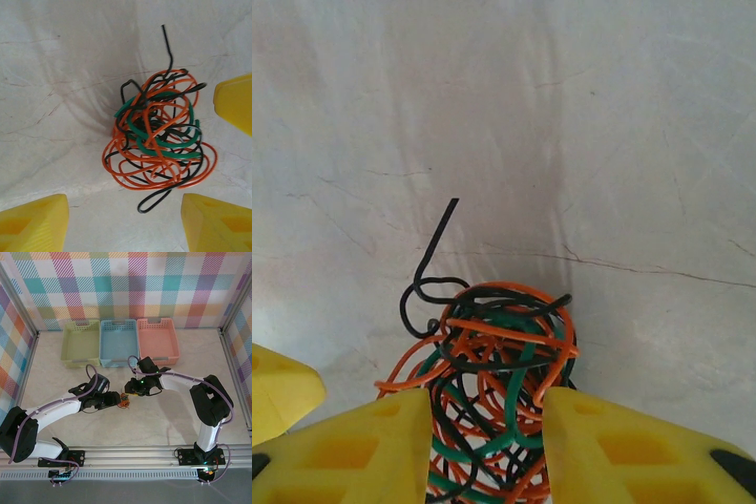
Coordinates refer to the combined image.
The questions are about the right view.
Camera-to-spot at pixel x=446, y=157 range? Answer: about 15 cm
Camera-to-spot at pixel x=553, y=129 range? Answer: about 13 cm
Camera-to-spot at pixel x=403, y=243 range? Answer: about 18 cm
